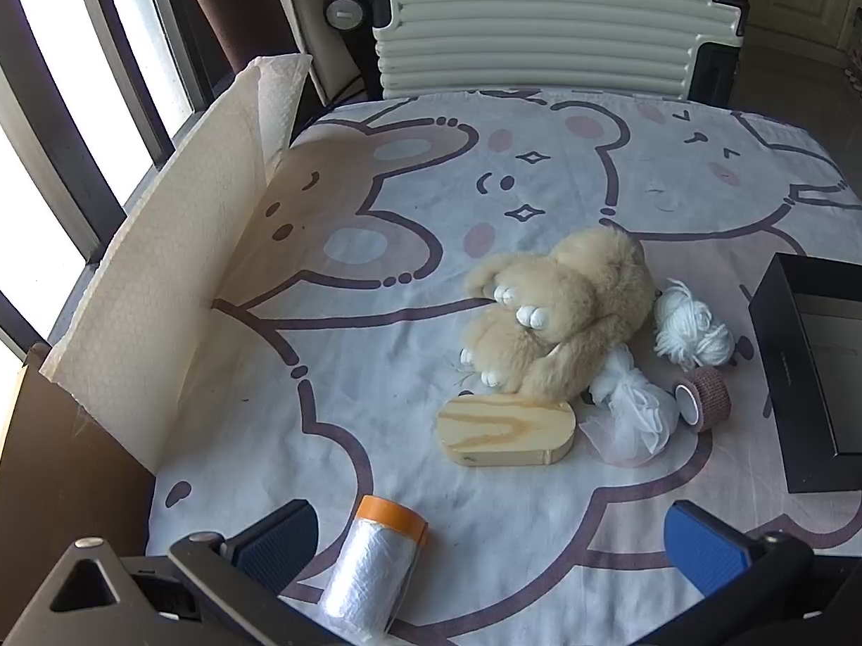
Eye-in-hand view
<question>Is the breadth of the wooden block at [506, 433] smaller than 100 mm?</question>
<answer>yes</answer>
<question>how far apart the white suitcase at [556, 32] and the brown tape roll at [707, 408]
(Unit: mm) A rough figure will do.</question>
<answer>approximately 510 mm</answer>
